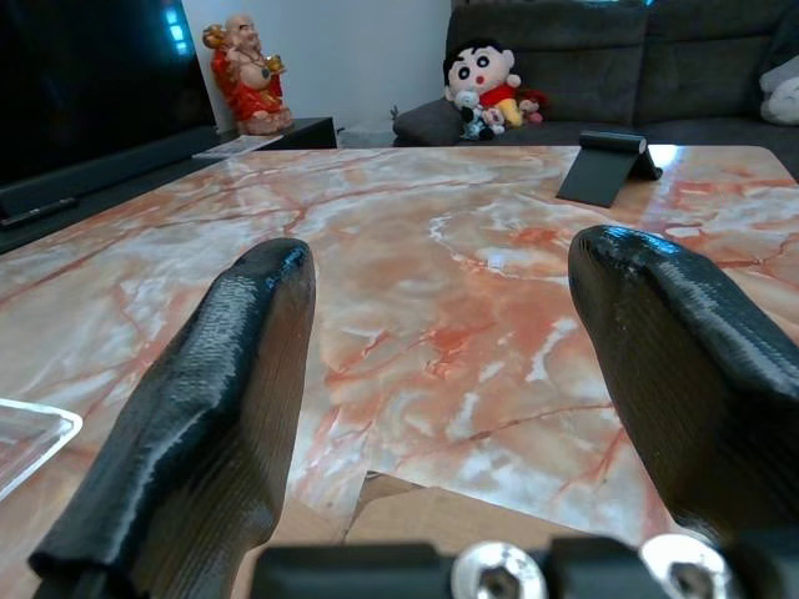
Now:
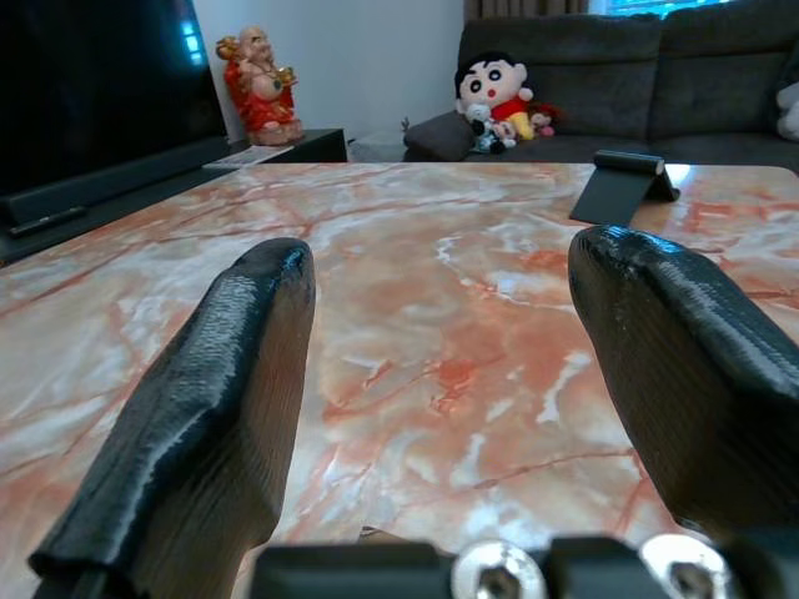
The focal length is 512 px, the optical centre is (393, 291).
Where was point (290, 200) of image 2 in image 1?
[284, 185]
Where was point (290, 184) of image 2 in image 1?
[283, 170]
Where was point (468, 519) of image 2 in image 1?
[464, 466]
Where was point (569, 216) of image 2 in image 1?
[556, 195]
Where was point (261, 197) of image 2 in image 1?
[255, 183]
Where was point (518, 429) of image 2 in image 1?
[509, 388]
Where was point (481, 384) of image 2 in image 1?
[473, 350]
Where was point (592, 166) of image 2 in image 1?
[578, 148]
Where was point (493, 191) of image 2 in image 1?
[483, 173]
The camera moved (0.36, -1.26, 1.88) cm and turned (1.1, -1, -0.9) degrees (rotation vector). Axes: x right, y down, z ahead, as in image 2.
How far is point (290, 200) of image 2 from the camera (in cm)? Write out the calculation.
Same point in image 1: (284, 185)
Lens distortion: small
With the camera's turn undone = (284, 185) rotated by (-1.1, 1, 0.9) degrees = (295, 194)
Shift in y = 194 - 200 = -6 px, too small to triangulate
Depth by eye ≈ 75.0 cm
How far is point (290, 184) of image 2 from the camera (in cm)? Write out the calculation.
Same point in image 1: (283, 170)
Lens distortion: small
With the camera's turn undone = (283, 170) rotated by (-1.1, 1, 0.9) degrees = (295, 179)
Shift in x = 295 - 290 = 5 px, too small to triangulate
Depth by eye ≈ 83.4 cm
